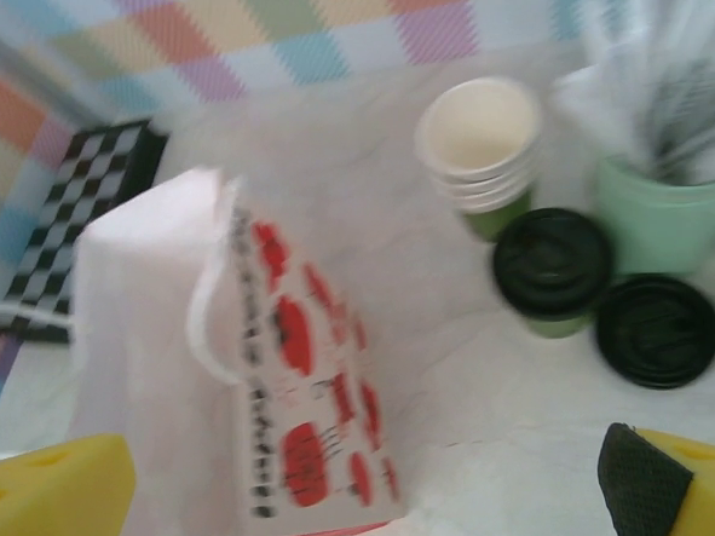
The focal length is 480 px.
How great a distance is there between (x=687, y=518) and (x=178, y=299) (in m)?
0.321

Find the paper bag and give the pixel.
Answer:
(223, 386)

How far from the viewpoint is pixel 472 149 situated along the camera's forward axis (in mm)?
399

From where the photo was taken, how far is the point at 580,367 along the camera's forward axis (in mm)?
411

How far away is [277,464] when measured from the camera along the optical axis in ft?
0.796

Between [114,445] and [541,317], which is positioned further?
[541,317]

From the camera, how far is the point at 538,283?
1.088 feet

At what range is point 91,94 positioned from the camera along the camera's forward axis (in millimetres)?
807

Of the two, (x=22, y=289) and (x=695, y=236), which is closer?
(x=695, y=236)

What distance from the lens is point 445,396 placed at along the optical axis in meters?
0.445

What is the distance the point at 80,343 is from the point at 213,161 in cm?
47.0

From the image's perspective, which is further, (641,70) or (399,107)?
(399,107)

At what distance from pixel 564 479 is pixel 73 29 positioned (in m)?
0.825

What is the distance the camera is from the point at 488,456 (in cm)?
41.0

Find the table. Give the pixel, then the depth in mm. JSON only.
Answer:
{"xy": [524, 450], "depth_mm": 401}

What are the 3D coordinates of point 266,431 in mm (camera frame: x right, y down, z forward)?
(-47, 85, 245)

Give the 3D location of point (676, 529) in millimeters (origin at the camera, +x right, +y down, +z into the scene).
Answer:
(49, 40, 71)

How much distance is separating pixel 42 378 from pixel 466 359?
0.592 meters

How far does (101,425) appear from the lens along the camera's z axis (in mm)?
279
